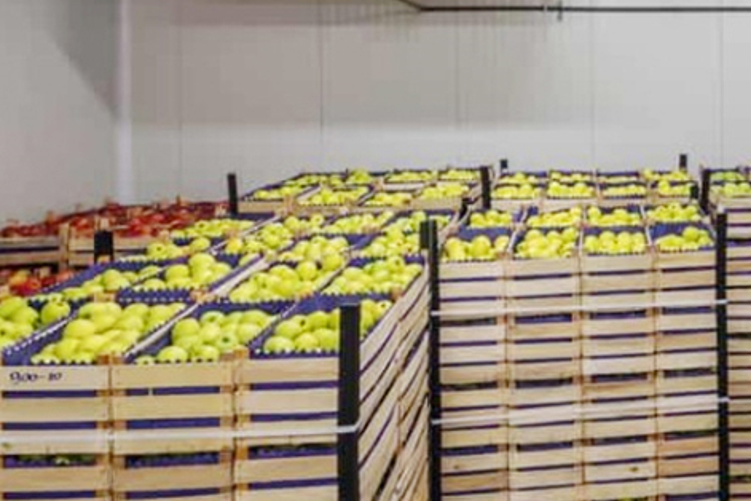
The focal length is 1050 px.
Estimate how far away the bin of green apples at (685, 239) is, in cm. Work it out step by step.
Endpoints: (652, 239), (713, 236)
Real size ≈ 22.7 cm
Size in the image = √((713 - 652)² + (239 - 236)²) = 61 px
Distance from the camera = focal length · real size / size in the image = 1050 · 22.7 / 61 = 390.7 cm
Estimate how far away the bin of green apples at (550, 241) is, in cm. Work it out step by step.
Endpoints: (515, 246), (578, 243)
Real size ≈ 22.6 cm
Size in the image = √((578 - 515)² + (246 - 243)²) = 63 px
Distance from the camera = focal length · real size / size in the image = 1050 · 22.6 / 63 = 376.7 cm
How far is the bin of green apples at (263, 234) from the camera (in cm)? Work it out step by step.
Endpoints: (226, 254), (300, 219)
Real size ≈ 31.7 cm
Size in the image = √((300 - 226)² + (254 - 219)²) = 82 px
Distance from the camera = focal length · real size / size in the image = 1050 · 31.7 / 82 = 405.9 cm
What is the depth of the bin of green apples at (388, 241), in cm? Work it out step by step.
Endpoints: (357, 251), (420, 245)
Real size ≈ 23.2 cm
Size in the image = √((420 - 357)² + (251 - 245)²) = 63 px
Distance from the camera = focal length · real size / size in the image = 1050 · 23.2 / 63 = 386.7 cm
